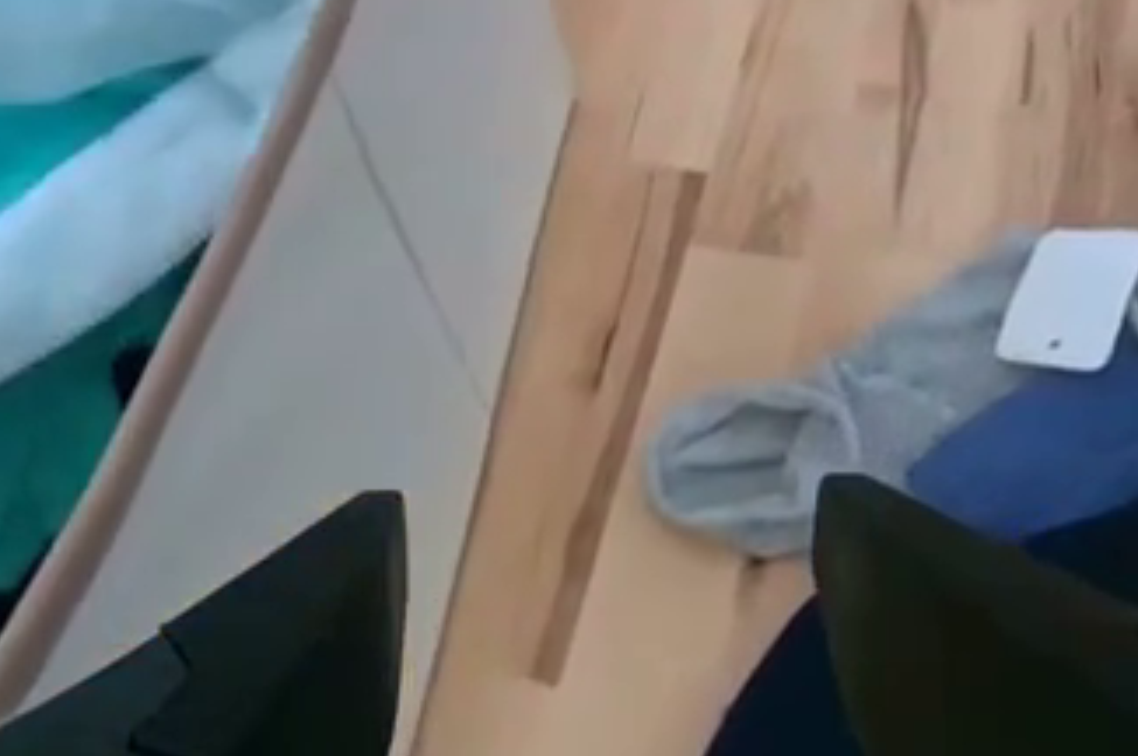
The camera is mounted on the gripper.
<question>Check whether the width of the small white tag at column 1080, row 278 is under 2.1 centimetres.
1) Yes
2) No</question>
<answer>2</answer>
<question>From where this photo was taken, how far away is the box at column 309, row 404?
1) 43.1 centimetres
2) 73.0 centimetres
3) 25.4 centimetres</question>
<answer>3</answer>
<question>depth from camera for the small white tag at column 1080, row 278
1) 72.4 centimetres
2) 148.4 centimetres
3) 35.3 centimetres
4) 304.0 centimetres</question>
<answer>3</answer>
